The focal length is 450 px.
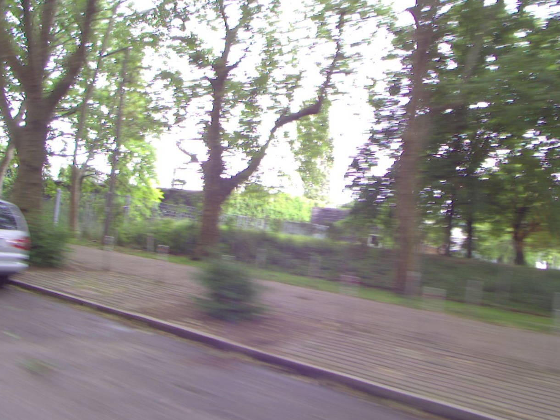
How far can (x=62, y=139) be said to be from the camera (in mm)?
40256

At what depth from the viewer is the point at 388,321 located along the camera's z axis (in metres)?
9.42

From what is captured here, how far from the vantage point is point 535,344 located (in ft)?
28.7

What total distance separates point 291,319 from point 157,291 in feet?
10.8

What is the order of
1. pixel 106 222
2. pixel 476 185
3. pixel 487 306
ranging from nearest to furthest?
pixel 487 306 < pixel 476 185 < pixel 106 222

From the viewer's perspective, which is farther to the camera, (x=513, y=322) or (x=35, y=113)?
(x=35, y=113)

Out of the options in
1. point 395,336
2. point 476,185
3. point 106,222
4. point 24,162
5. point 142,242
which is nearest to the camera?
point 395,336

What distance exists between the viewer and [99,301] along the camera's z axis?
836 cm

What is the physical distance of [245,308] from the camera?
782 cm

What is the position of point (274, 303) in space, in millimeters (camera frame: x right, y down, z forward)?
(-122, 2038, 10094)

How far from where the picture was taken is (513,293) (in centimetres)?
1454

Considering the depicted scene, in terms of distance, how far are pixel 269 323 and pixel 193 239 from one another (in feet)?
45.9

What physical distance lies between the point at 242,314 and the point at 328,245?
39.7 ft

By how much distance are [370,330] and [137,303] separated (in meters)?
4.41

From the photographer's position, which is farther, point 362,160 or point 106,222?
point 362,160

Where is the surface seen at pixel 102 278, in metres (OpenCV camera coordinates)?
(-4.33, 1.63, 11.05)

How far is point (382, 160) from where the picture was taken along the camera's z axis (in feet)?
79.9

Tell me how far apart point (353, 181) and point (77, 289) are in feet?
54.5

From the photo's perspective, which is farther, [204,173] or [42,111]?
[204,173]

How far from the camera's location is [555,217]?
18.8 m

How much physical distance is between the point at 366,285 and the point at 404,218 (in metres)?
2.93

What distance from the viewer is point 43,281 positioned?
9844 millimetres

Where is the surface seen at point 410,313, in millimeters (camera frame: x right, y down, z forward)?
(3220, 2445, 10891)
